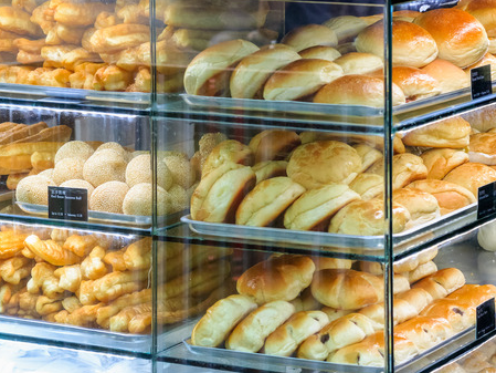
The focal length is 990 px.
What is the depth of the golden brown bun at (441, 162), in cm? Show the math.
Opposite edges: (420, 157), (468, 157)
Actual size ≈ 11.5 cm
Apparent size = 468 - 420 = 48 px
Distance = focal length · actual size / apparent size = 990 · 11.5 / 48 = 237.2 cm
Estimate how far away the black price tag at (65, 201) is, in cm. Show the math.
Opposite edges: (47, 204), (87, 204)
Actual size ≈ 9.1 cm
Apparent size = 87 - 47 = 40 px
Distance = focal length · actual size / apparent size = 990 · 9.1 / 40 = 225.2 cm
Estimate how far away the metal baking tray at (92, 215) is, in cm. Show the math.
Opposite edges: (16, 204), (188, 213)
Actual size ≈ 38.0 cm
Apparent size = √((188 - 16)² + (213 - 204)²) = 172 px
Distance = focal length · actual size / apparent size = 990 · 38.0 / 172 = 218.7 cm
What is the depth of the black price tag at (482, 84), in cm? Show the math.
Opposite edges: (480, 66), (482, 97)
Actual size ≈ 7.2 cm
Apparent size = √((482 - 480)² + (97 - 66)²) = 31 px
Distance = focal length · actual size / apparent size = 990 · 7.2 / 31 = 229.9 cm
